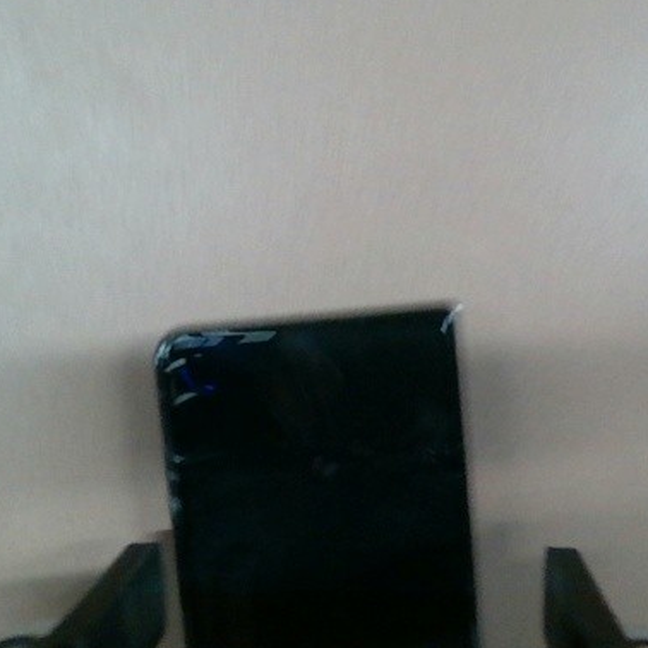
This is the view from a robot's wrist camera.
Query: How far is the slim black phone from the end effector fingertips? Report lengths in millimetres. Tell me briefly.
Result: Approximately 43 mm.
